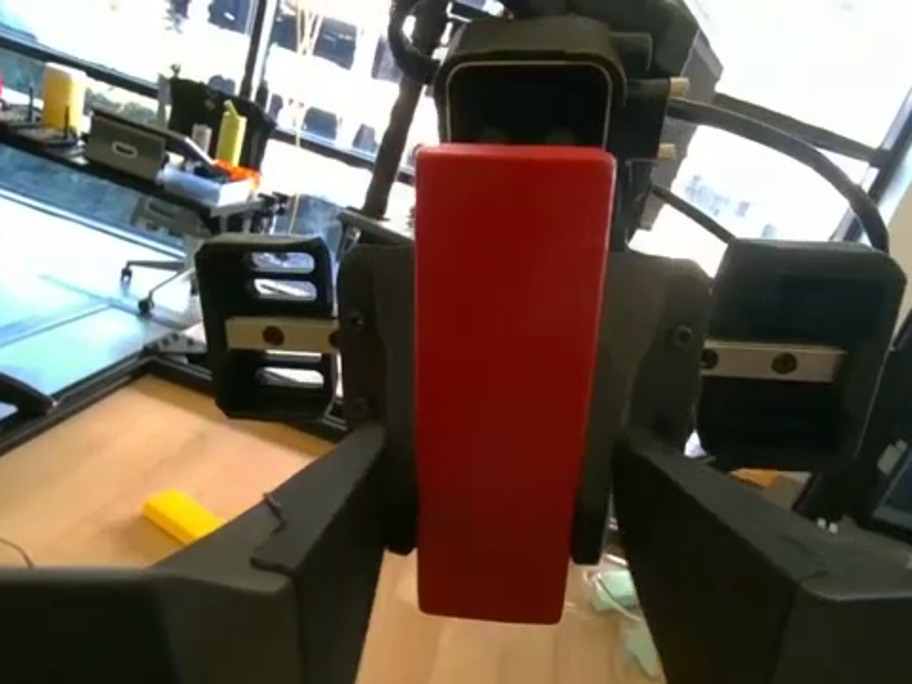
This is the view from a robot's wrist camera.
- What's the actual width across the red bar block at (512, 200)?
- 25 mm.
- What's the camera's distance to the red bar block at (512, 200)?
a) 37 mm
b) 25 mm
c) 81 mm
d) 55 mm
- c
